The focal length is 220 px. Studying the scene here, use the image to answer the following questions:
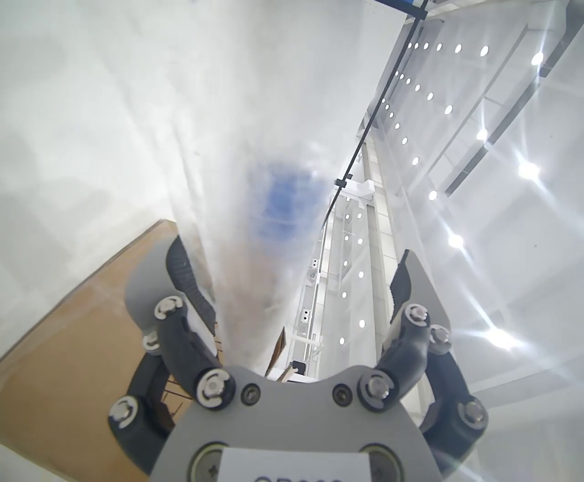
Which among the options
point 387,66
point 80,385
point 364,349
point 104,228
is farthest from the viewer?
point 364,349

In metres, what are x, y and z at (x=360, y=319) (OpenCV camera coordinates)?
(2.598, 3.241, 9.000)

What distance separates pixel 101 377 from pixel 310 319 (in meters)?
9.066

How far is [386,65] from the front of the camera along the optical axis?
5.531ft

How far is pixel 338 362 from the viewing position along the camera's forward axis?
838.9 centimetres

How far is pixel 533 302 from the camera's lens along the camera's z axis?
5.319m

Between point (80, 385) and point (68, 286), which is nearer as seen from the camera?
point (80, 385)

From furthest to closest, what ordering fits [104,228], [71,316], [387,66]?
1. [387,66]
2. [104,228]
3. [71,316]

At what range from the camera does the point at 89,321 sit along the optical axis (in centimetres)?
16.5

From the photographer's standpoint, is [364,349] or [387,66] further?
[364,349]

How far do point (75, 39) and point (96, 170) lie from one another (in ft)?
0.293

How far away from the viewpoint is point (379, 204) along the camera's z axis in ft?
34.184

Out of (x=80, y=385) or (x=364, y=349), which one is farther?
(x=364, y=349)

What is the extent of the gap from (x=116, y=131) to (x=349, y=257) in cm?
1011.7

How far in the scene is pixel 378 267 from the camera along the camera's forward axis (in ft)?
30.889

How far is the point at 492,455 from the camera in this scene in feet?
15.039

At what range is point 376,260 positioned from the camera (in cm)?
951.8

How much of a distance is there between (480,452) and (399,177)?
10438 millimetres

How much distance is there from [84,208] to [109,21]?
139 millimetres

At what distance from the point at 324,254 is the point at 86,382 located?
973.5 cm

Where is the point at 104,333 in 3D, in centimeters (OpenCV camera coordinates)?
(-15.2, 7.2, 16.2)

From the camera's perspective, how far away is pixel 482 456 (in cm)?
481.8

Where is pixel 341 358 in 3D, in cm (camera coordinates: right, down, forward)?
(170.5, 459.6, 847.0)
